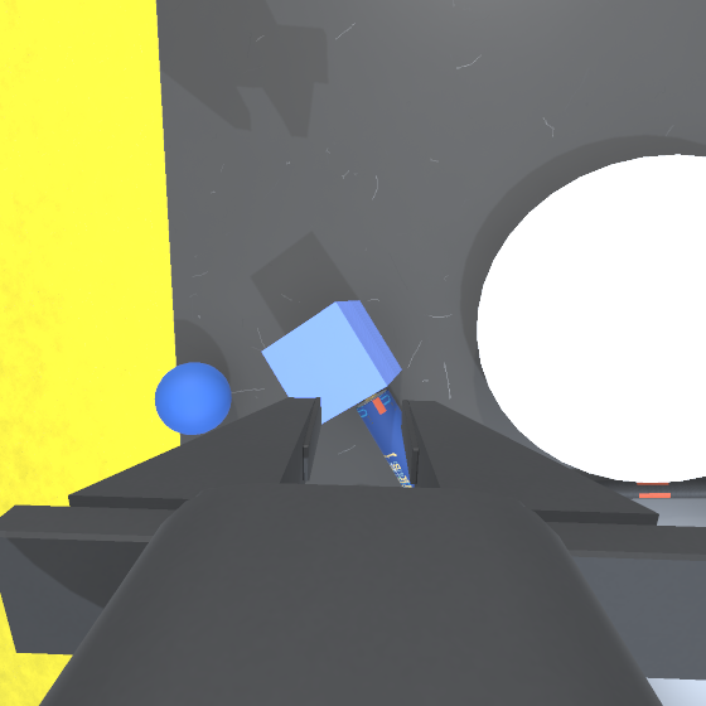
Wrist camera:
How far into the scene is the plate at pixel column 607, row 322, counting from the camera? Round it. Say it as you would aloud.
Twenty-two centimetres

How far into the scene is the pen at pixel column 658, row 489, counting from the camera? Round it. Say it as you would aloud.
Twenty-one centimetres

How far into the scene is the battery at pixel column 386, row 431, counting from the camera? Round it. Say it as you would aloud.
Twenty-three centimetres

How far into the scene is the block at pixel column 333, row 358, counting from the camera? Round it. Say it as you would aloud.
Twenty-one centimetres

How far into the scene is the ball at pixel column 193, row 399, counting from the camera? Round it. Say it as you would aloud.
Twenty-four centimetres

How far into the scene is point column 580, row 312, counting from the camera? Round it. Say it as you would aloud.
Twenty-two centimetres

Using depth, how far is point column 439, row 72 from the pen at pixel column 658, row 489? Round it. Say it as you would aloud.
Twenty-three centimetres

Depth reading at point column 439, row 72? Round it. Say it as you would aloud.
Twenty-two centimetres

